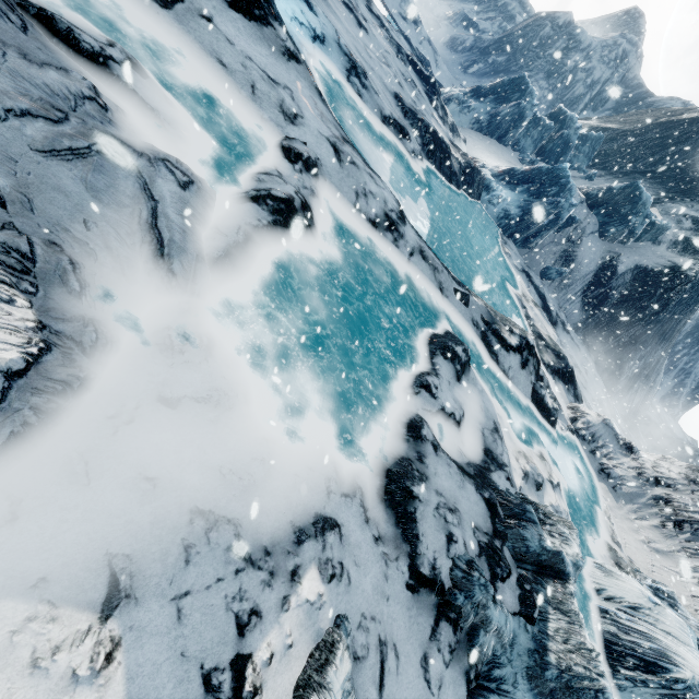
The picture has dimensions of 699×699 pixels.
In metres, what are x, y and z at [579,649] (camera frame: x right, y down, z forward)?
(2.95, 3.85, 4.48)

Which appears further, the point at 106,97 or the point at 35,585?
the point at 106,97

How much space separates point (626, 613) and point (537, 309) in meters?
16.0

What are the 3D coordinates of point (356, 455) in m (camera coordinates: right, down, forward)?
(0.10, 1.46, 4.80)

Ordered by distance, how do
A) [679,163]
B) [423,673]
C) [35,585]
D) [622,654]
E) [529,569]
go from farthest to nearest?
[679,163] > [622,654] > [529,569] > [423,673] > [35,585]

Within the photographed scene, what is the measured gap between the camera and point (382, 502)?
176 inches

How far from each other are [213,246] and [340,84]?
1132cm

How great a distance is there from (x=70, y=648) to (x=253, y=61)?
9071 millimetres

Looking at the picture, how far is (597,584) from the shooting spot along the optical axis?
8586 millimetres

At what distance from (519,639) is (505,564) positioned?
2.68 ft

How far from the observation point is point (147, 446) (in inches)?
116

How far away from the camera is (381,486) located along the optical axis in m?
4.61

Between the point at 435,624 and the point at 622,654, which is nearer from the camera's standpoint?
the point at 435,624

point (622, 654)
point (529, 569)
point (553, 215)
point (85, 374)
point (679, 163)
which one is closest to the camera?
point (85, 374)

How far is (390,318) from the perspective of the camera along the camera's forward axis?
7680mm

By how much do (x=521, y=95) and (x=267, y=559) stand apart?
1841 inches

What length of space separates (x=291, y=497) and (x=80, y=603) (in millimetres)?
1809

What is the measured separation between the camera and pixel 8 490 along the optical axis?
7.58ft

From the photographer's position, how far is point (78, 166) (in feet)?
11.1

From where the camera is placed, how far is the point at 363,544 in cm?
391

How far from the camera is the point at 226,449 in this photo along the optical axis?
11.2ft

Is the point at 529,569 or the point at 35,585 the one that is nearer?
the point at 35,585

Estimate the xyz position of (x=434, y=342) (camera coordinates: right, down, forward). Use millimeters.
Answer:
(1883, -158, 7773)
